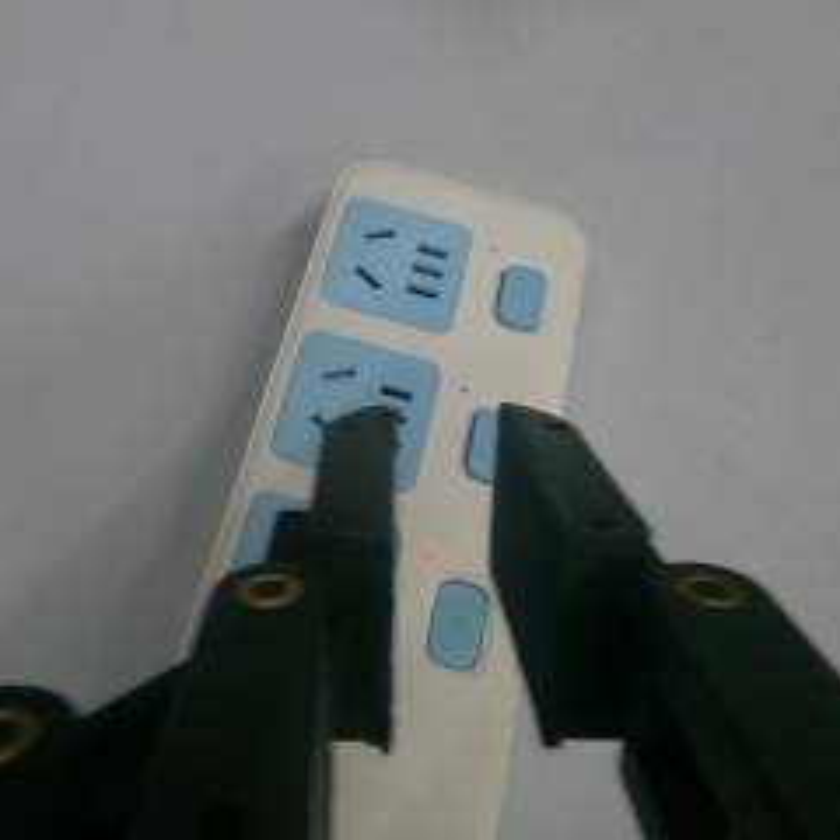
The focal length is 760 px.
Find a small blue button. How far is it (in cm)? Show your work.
Location: (460, 610)
Endpoints: (450, 668), (464, 581)
Size in the image = √((464 - 450)² + (668 - 581)²) = 88 px
True size ≈ 1.8 cm
Distance = focal length × true size / size in the image = 760 × 1.8 / 88 = 15.5 cm
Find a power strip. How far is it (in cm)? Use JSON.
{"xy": [439, 299], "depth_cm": 19.3}
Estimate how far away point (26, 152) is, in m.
0.228
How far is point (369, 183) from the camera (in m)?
0.204
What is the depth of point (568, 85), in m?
0.266
